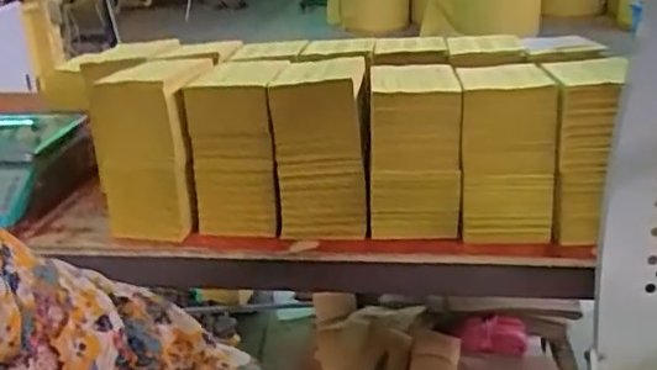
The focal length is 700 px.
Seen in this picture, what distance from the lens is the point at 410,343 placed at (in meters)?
1.28

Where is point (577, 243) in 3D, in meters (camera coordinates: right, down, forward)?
(0.330, 0.078, 0.925)

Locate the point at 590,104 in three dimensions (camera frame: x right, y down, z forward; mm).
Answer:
(325, -100, 864)

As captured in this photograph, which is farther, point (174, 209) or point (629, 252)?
point (174, 209)

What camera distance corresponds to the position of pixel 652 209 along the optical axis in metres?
0.72

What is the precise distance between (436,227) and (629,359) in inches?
11.37

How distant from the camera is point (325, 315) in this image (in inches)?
60.11

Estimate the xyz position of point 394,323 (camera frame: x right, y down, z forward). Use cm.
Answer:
(12.6, 26.5, 132.9)

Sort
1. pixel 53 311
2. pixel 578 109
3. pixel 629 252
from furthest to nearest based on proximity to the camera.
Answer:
pixel 578 109 → pixel 629 252 → pixel 53 311

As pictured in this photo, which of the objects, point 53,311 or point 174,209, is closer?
point 53,311

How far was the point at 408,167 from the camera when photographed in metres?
0.92

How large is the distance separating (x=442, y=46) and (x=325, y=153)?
28.1cm

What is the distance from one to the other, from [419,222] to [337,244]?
0.11m

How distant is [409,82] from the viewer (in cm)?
91.7

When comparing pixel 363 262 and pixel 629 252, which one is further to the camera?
pixel 363 262

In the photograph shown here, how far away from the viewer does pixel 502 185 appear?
3.016 feet

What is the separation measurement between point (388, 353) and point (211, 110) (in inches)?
23.73

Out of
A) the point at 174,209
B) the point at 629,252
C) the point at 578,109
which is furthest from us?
the point at 174,209

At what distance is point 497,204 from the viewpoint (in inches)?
36.45

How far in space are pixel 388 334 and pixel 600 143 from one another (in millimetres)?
586

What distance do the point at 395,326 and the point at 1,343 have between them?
1.11m

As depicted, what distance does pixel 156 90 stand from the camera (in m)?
0.91

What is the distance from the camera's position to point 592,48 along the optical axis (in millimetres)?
1020
